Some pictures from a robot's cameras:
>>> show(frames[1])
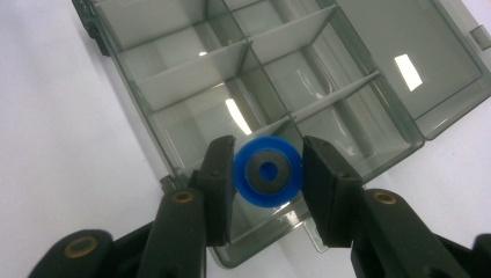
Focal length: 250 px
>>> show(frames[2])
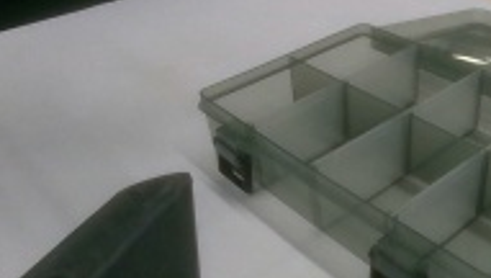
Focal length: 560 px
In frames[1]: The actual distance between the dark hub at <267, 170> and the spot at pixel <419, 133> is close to 11cm.
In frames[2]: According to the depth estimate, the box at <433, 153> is 27cm from the camera.
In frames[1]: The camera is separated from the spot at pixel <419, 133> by 14cm.
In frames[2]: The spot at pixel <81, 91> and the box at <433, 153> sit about 26cm from each other.
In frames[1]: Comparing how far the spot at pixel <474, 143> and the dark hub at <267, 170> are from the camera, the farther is the spot at pixel <474, 143>.
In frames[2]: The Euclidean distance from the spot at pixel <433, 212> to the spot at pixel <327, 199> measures 5cm.
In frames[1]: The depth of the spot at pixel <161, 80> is 13cm.
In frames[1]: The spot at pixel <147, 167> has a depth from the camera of 15cm.
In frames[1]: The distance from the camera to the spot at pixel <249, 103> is 17cm.
